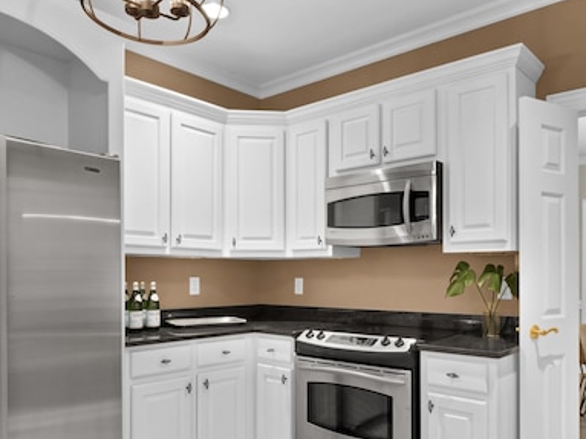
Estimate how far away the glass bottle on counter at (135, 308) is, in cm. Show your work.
Edge pixels: (134, 281), (136, 329)
Real size ≈ 29.6 cm
Size in pixels = √((136 − 134)² + (329 − 281)²) = 48 px
Focal length ≈ 530 px
Depth = focal length × real size ÷ size in pixels = 530 × 29.6 ÷ 48 = 326.8 cm
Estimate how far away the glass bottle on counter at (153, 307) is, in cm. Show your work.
Edge pixels: (153, 281), (153, 328)
Real size ≈ 30.0 cm
Size in pixels = 328 − 281 = 47 px
Depth = focal length × real size ÷ size in pixels = 530 × 30.0 ÷ 47 = 338.3 cm
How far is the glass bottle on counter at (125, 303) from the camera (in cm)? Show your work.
Edge pixels: (126, 281), (126, 329)
Real size ≈ 29.4 cm
Size in pixels = 329 − 281 = 48 px
Depth = focal length × real size ÷ size in pixels = 530 × 29.4 ÷ 48 = 324.6 cm
